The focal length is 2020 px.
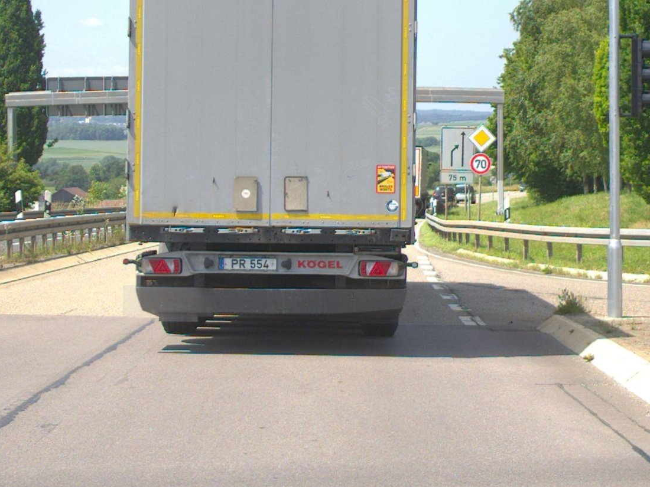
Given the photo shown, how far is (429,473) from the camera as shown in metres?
10.8

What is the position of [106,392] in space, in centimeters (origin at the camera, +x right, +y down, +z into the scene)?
(-158, 107, 1461)

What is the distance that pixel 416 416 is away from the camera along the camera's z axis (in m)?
13.5

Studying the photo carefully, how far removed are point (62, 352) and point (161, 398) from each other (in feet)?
12.1

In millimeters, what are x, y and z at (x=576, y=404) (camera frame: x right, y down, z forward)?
(1775, 1134, 14320)

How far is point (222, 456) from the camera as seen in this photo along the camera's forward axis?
1120 cm

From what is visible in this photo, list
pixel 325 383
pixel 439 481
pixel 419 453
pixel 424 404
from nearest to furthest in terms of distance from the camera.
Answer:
pixel 439 481, pixel 419 453, pixel 424 404, pixel 325 383

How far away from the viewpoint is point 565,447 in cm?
1190

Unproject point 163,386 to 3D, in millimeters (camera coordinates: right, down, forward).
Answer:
(-1212, 1072, 15267)

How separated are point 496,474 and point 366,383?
4.95 m

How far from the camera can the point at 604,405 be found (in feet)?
46.9

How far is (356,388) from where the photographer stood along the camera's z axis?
602 inches

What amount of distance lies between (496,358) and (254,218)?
8.76 feet

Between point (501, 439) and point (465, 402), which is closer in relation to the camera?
point (501, 439)

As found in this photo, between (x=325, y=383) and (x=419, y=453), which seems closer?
(x=419, y=453)

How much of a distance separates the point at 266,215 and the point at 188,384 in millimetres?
2461

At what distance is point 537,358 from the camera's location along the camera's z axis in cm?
1831

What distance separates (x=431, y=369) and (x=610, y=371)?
1.50 m

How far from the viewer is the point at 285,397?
14.5m

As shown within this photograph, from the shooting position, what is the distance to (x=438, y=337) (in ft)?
67.8

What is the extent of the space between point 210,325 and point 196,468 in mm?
8983

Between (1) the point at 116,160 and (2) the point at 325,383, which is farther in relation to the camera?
(1) the point at 116,160

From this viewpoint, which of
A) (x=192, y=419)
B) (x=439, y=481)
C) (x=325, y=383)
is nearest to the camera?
(x=439, y=481)
